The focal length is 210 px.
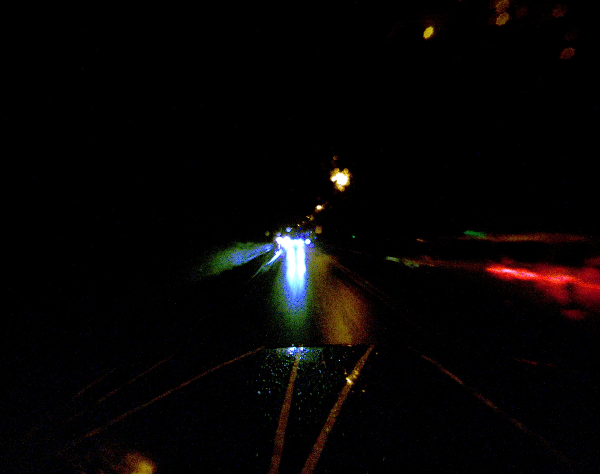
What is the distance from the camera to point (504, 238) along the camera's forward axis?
7435 millimetres

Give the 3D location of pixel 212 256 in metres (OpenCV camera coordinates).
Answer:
(-3.21, 0.62, 7.60)

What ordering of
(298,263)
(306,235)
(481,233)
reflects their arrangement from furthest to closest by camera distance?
(306,235) > (298,263) > (481,233)

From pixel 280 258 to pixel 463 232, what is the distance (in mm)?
11840

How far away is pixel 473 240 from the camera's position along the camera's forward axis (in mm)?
8714

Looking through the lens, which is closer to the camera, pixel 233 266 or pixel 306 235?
pixel 233 266

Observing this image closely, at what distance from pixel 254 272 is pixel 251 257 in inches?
168

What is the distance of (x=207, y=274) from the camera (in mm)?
7006

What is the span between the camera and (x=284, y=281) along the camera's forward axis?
26.1 feet

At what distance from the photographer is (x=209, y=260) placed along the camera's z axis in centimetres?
726

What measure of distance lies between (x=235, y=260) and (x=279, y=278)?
2.69m

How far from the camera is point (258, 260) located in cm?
1375

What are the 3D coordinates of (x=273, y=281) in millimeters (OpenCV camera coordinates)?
(-1070, 1611, 8108)

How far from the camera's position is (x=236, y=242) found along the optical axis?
35.0 ft

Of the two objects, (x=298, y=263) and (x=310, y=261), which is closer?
(x=298, y=263)

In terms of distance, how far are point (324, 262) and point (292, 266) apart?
255cm

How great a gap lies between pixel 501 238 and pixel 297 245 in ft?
86.8

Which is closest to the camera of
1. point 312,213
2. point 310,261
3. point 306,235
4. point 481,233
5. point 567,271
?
point 567,271

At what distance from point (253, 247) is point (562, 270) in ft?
44.9

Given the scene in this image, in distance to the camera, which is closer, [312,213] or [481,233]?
[481,233]

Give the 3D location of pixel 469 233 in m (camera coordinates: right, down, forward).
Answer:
(7.19, -0.24, 9.01)

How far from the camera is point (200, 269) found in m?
6.47

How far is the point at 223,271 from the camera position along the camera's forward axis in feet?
27.5
